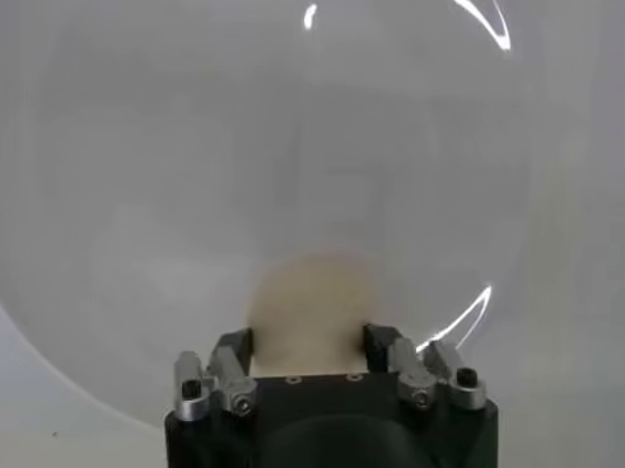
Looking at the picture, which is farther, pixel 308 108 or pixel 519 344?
pixel 519 344

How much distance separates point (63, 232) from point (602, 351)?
0.367 m

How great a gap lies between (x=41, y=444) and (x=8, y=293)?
8.7 centimetres

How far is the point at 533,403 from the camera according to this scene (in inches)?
11.81

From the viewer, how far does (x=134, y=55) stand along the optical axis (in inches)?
8.66

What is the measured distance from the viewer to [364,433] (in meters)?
0.128

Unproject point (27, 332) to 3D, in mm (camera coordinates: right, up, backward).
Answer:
(-156, -54, -217)

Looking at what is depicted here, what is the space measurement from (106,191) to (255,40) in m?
0.118

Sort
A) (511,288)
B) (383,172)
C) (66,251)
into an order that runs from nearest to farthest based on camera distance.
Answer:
(66,251), (383,172), (511,288)

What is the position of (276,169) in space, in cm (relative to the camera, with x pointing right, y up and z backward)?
(-2.1, 3.7, -24.1)

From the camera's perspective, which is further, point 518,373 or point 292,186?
point 518,373

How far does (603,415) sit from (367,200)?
0.800ft

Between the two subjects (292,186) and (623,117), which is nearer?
(292,186)

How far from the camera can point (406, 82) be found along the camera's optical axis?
25.7 centimetres

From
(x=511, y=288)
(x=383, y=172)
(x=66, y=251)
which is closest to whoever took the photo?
(x=66, y=251)

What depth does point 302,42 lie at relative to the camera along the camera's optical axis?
0.241m

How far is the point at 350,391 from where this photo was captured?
0.501ft

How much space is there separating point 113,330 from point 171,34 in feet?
0.543

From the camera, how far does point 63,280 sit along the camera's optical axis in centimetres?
21.9

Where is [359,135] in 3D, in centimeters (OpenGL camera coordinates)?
(2.7, 5.8, -25.1)

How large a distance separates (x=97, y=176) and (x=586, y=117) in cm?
31.9

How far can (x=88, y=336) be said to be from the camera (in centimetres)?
22.4

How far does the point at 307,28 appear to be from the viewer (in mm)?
241
